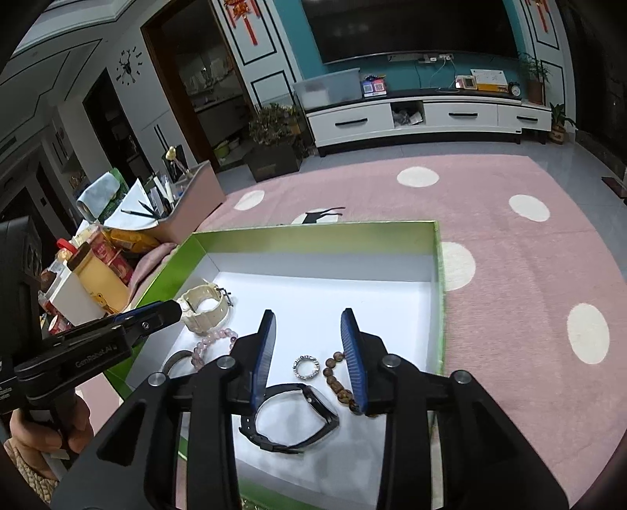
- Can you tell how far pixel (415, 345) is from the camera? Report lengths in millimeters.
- 172 mm
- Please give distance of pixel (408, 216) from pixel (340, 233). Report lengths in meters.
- 0.140 m
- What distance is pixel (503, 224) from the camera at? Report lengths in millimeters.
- 229 mm
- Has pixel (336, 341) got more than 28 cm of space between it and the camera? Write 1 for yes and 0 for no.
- 0
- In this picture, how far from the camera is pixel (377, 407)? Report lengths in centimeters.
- 6.4 cm
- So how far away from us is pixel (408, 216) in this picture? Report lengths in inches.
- 11.6 in
